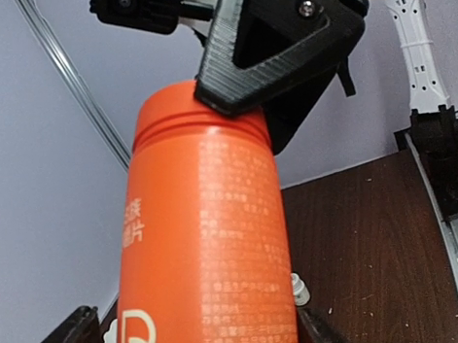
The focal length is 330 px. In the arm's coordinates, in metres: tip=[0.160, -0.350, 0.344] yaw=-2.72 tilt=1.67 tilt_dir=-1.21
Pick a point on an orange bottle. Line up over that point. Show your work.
Orange bottle: pixel (208, 311)
Going straight down, the gripper lands at: (196, 325)
Offset right in the image ~ 0.015 m
Offset up in the image ~ -0.018 m (measured parallel to the ground, though from here the point appears above the landing spot)
Image right, in the arm's axes = (cos(yaw), sin(yaw)) = (cos(-2.72), sin(-2.72)) = (-0.912, -0.409)
Image up, in the arm's axes = (-sin(yaw), cos(yaw)) = (0.409, -0.912)
Move = offset right * image right + offset up * image up = 0.015 * (-0.912, -0.409) + (-0.018) * (0.409, -0.912) = (-0.021, 0.010) m
New position = tip + move = (0.160, -0.350) + (-0.021, 0.010) = (0.139, -0.340) m
Length of the move = sqrt((-0.021)**2 + 0.010**2) = 0.023 m
Lined up before moving (within 0.02 m)? 0.023 >= 0.02, so no
